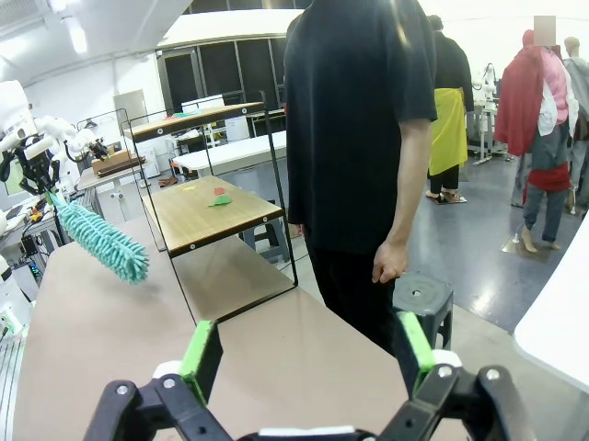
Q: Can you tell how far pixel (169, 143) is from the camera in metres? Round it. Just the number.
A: 5.3
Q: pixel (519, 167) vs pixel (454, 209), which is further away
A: pixel (454, 209)
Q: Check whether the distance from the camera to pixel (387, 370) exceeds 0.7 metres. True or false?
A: false
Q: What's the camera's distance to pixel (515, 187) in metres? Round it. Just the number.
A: 2.4
